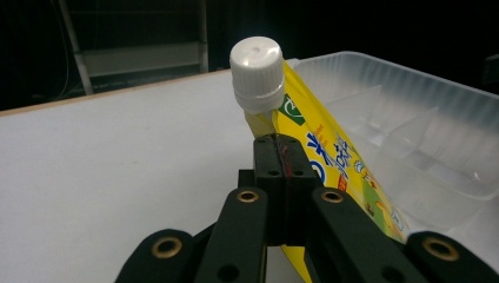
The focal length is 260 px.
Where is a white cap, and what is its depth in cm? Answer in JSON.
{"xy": [255, 53], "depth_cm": 8.8}
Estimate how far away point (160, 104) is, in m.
0.39
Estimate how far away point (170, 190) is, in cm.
25.1
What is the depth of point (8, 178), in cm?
24.7
